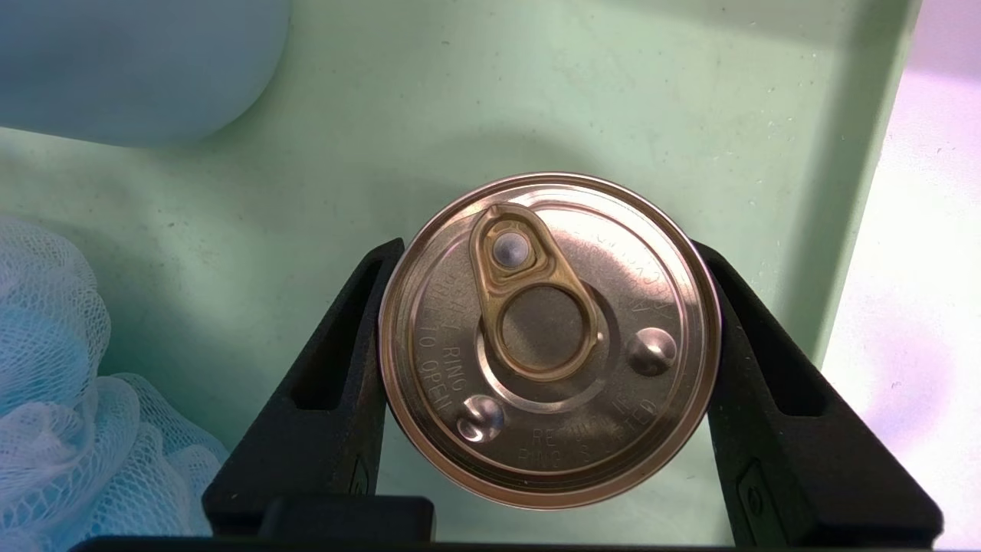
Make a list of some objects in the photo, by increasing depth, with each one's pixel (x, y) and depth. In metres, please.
blue plastic container: [136, 73], 0.086 m
green tray: [758, 126], 0.128 m

